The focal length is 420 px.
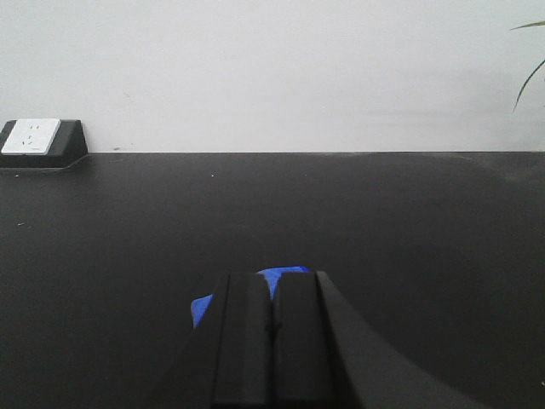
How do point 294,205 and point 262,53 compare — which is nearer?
point 294,205

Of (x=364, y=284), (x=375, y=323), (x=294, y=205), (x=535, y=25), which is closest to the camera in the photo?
(x=375, y=323)

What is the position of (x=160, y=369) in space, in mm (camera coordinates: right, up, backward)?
(-82, -135, -320)

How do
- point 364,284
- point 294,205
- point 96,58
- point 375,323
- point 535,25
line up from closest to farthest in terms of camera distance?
1. point 375,323
2. point 364,284
3. point 294,205
4. point 535,25
5. point 96,58

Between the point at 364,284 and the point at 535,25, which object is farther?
the point at 535,25

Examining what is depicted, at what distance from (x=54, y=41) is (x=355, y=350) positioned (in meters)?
0.85

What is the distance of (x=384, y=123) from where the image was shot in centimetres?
79.8

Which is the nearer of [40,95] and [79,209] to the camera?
[79,209]

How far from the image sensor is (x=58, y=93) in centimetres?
81.8

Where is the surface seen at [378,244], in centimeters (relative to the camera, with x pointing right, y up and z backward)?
(12.7, -6.5, -49.3)

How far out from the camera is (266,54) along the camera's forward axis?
0.75m

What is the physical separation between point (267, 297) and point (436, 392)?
0.04 metres

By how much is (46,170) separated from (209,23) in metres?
0.39

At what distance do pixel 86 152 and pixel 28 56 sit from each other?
19.7 centimetres

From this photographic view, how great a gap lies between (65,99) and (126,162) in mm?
173

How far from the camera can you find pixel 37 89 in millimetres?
818

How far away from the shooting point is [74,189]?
0.68 meters

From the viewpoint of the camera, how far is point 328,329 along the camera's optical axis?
90 mm

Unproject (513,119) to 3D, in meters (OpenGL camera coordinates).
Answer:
(0.448, 0.128, -0.779)

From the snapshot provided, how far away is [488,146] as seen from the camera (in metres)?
0.81

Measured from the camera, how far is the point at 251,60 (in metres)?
0.76

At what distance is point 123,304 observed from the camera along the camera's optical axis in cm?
39.9

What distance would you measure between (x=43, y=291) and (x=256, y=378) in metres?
0.42
